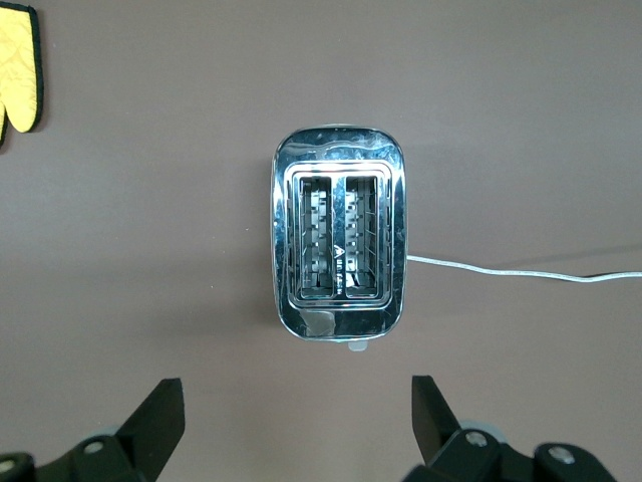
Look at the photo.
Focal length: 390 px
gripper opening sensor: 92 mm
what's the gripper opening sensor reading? 92 mm
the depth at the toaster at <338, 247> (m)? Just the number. 0.442
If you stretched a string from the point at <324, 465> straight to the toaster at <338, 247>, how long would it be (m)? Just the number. 0.436
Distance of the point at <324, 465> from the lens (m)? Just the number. 0.661
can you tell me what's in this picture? a shiny silver two-slot toaster with a white cord sits on a greyish-brown surface, with part of a yellow item with dark edging in the top left corner and black gripper fingers at the bottom.
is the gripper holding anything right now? no, nothing
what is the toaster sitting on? the toaster is sitting on a plain greyish-brown surface.
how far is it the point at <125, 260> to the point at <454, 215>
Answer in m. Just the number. 0.530
